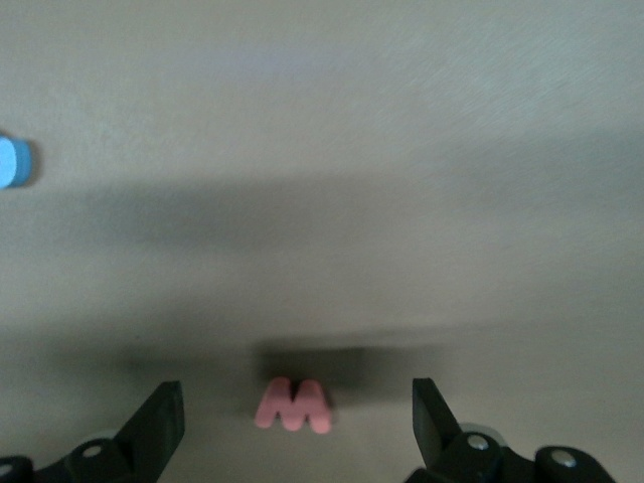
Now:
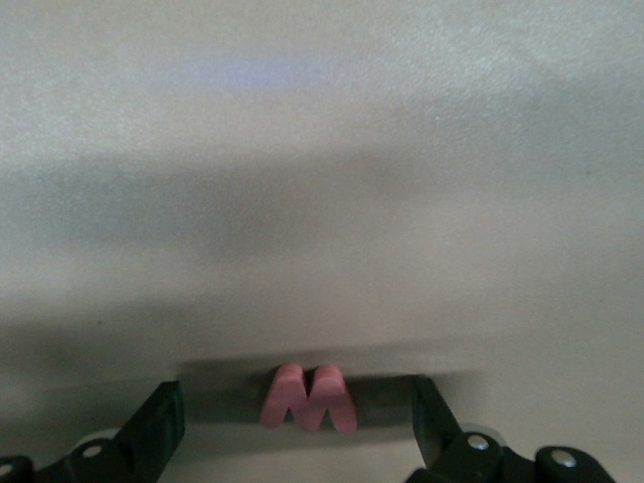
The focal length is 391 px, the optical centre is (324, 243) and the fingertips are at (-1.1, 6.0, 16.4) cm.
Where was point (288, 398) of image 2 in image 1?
[277, 403]
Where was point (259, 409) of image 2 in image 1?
[254, 409]
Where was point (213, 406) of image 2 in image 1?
[216, 403]
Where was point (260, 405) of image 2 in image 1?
[255, 405]
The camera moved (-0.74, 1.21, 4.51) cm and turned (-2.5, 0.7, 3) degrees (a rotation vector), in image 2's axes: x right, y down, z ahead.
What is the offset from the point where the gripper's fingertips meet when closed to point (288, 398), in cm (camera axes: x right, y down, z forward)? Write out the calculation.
Match in image 1: (277, 403)
Lens distortion: small
With the camera's turn undone = (277, 403) rotated by (2.5, -0.7, -3) degrees = (281, 386)
Shift in y = 386 − 398 = -12 px
Pixels from centre = 386 − 243 = 143 px
Depth = (focal length × move down − pixels from centre × move ahead) / shift = (391 × 1.21 − 143 × 4.51) / (-12) = (473.11 − 644.93) / (-12) = -171.82 / (-12) = 14.3 cm
Right of the camera = (x − centre x) × depth / focal length = (288 − 324) × 14.3 / 391 = -1.3 cm
Down from the camera = (y − centre y) × depth / focal length = (398 − 243) × 14.3 / 391 = 5.7 cm
From the fingertips = (right, down, depth) − fingertips = (-1.3, 5.7, 14.3) − (-1.1, 6.0, 16.4) = (-0.2, -0.3, -2.1) cm
Between the fingers? yes
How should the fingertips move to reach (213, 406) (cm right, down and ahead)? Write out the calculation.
Match in image 1: (216, 403)
Lens distortion: small, but the point shifts too little to triangulate reliably
Estimated depth ≈ 15.0 cm
Right of the camera = (x − centre x) × depth / focal length = (213 − 324) × 15.0 / 391 = -4.3 cm
Down from the camera = (y − centre y) × depth / focal length = (406 − 243) × 15.0 / 391 = 6.3 cm
From the fingertips = (right, down, depth) − fingertips = (-4.3, 6.3, 15.0) − (-1.1, 6.0, 16.4) = (-3.2, 0.3, -1.4) cm
Between the fingers? maybe
